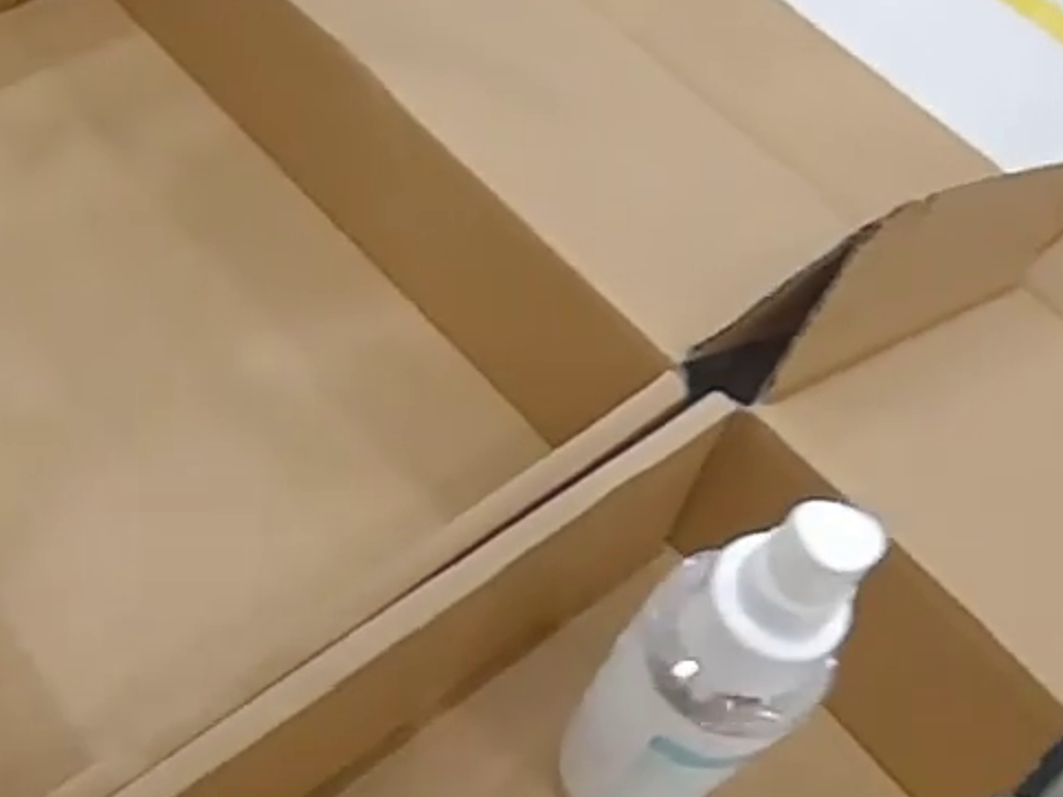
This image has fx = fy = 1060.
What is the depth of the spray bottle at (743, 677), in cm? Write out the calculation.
Actual size ~ 3.9 cm
Endpoints: (644, 603), (804, 723)
Size in the image = sqrt((804 - 644)**2 + (723 - 603)**2) = 200 px
Distance from the camera = focal length * actual size / size in the image = 1060 * 3.9 / 200 = 20.7 cm
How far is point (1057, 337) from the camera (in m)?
0.38
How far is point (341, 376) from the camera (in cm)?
34.5
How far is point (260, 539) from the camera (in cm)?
31.5
